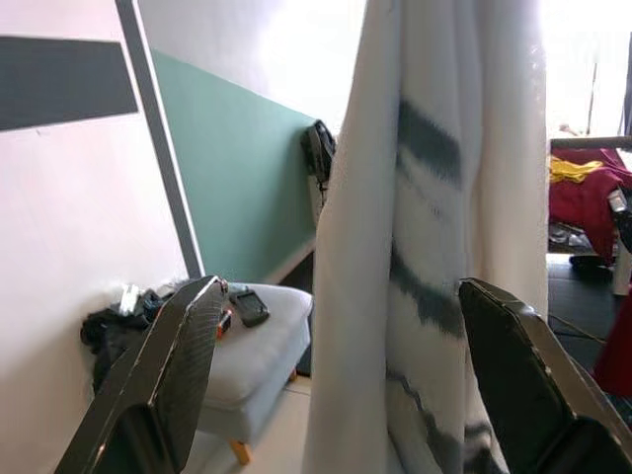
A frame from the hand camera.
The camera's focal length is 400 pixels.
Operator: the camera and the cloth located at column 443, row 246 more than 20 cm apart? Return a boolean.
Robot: false
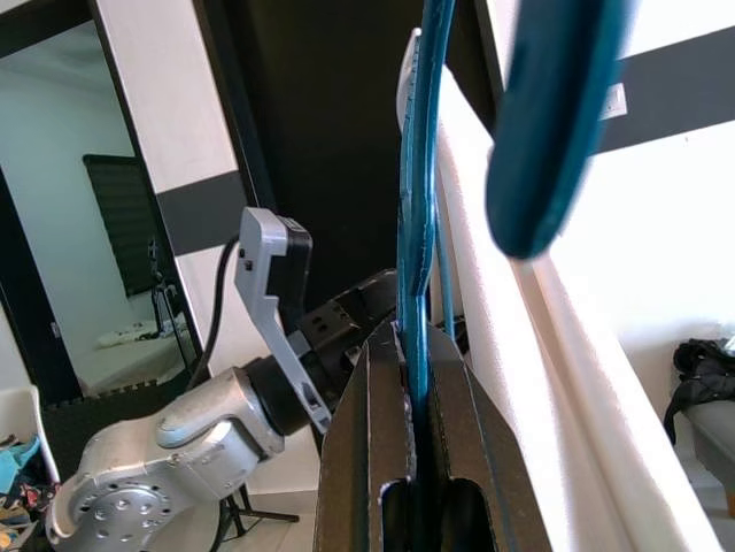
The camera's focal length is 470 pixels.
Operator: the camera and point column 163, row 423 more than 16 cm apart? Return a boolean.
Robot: true
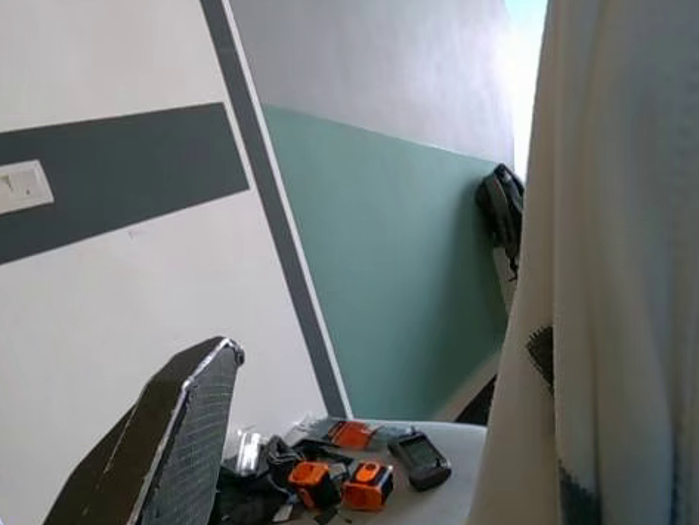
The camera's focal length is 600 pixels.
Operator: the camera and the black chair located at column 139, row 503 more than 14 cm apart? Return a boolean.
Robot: false
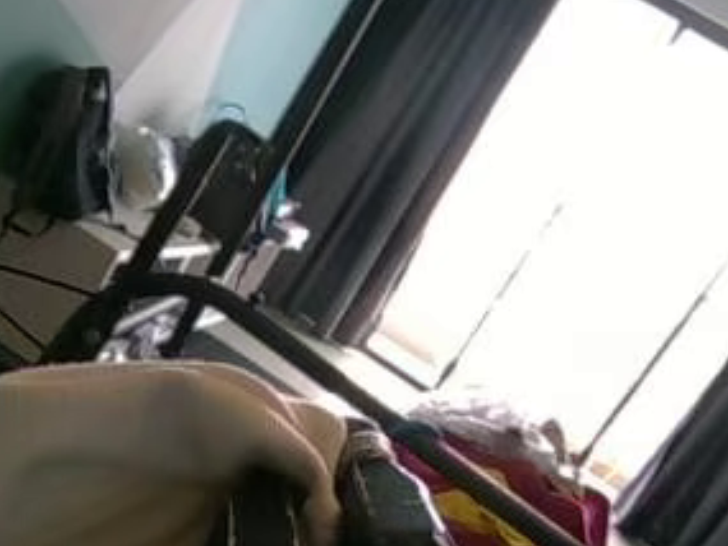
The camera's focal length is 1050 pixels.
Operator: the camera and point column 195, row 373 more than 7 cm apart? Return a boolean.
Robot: true
